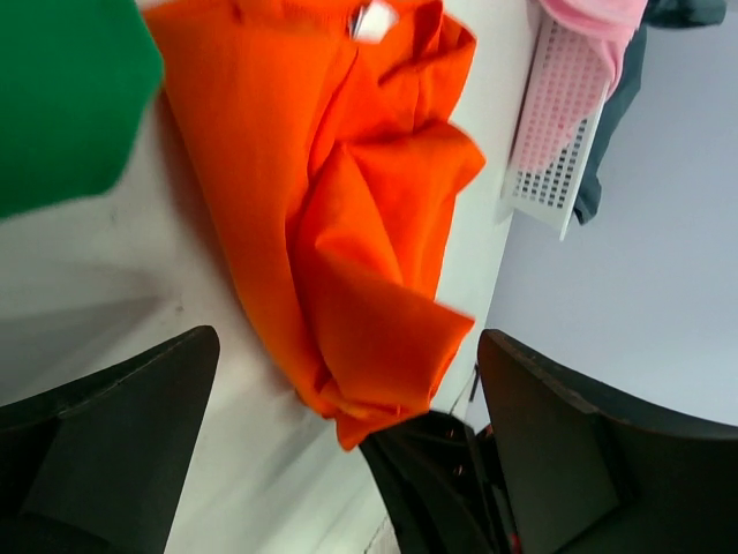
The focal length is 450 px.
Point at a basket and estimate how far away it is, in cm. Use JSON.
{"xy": [570, 80], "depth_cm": 57.9}
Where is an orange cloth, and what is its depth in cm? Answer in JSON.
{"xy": [331, 162], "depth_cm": 17.8}
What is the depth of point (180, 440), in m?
0.120
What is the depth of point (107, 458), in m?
0.087
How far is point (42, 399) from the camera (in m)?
0.085
